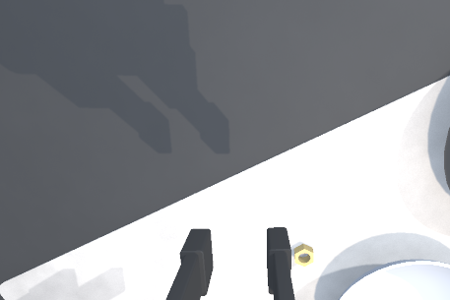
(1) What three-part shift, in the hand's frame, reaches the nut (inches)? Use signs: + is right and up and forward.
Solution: [2.0, -2.5, 3.5]
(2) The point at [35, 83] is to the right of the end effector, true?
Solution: no
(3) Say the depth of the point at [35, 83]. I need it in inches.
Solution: 8.1
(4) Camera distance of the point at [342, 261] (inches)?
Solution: 10.3
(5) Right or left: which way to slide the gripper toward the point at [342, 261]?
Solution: right
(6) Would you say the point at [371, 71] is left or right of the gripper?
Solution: right
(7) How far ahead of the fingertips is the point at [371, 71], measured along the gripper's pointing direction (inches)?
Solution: 3.3
